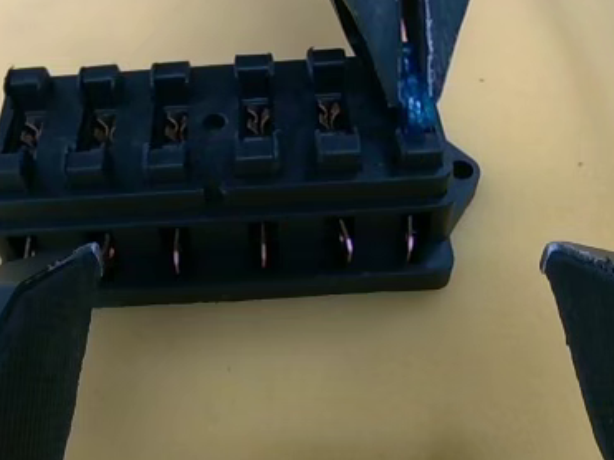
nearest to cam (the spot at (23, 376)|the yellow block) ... yellow block not found
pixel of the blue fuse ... (414, 108)
